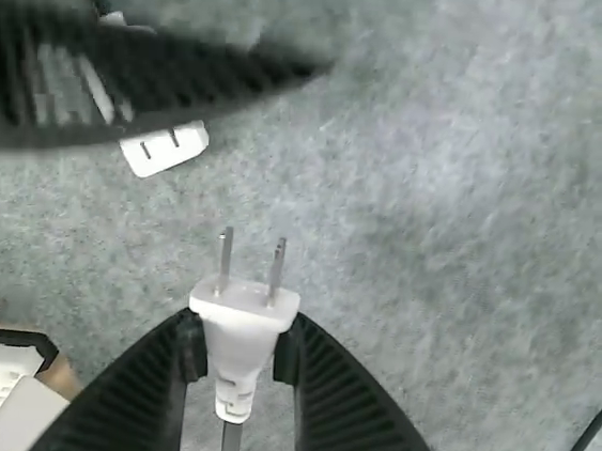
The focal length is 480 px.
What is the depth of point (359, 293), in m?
0.242
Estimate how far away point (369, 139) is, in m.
0.210
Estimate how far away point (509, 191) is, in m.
0.222
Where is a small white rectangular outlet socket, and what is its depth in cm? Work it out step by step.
Location: (165, 151)
Edges: (126, 160), (208, 140)
Size in the image = sqrt((208 - 126)^2 + (160 - 140)^2) = 84 px
True size ≈ 3.3 cm
Distance from the camera = focal length * true size / size in the image = 480 * 3.3 / 84 = 18.9 cm
